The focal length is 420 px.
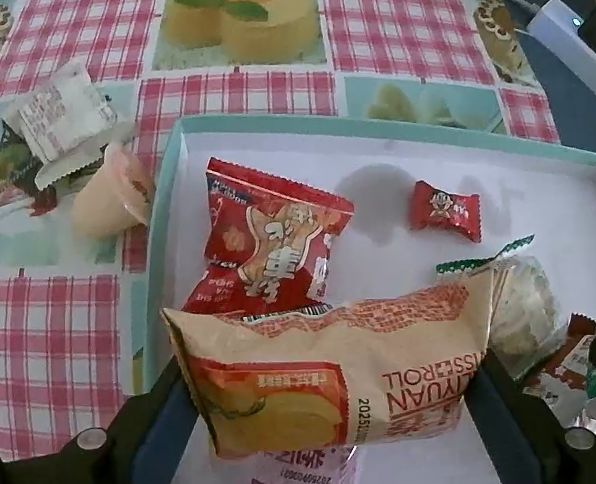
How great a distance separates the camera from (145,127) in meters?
0.230

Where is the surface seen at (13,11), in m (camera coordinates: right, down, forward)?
(-0.240, -0.188, 0.251)

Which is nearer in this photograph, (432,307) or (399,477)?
(432,307)

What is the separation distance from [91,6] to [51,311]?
0.225 meters

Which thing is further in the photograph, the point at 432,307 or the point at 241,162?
the point at 241,162

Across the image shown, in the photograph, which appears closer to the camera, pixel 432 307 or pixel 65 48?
pixel 432 307

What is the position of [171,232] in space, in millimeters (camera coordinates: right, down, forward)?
(-61, -5, 196)

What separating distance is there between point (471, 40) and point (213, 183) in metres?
0.238

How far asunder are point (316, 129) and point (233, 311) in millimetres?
105

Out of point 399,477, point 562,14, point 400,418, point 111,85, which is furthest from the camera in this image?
point 562,14

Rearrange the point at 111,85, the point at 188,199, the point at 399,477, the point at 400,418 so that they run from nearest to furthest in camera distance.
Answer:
the point at 400,418 → the point at 399,477 → the point at 188,199 → the point at 111,85

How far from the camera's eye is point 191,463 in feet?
0.569

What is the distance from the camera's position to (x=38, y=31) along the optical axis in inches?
9.72

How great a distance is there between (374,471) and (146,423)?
14.2 cm

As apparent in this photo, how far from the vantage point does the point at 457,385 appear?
9.7 cm

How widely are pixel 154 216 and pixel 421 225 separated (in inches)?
5.32

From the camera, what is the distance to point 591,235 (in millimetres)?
240

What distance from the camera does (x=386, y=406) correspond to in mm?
94

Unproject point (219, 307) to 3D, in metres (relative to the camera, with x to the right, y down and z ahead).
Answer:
(-0.031, 0.026, 0.164)

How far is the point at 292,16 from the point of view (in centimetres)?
26.9

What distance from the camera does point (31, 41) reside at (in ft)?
0.799

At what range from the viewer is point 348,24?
273mm

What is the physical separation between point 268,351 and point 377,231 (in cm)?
13.7
